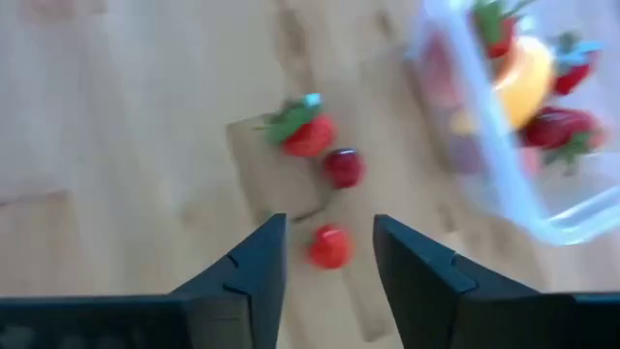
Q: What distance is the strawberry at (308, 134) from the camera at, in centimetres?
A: 17.4
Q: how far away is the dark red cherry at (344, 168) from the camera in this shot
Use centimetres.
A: 18.7
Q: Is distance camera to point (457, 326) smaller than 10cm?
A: Yep.
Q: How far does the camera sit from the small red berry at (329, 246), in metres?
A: 0.188
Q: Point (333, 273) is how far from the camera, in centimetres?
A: 19.3
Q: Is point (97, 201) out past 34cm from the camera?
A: Nope.
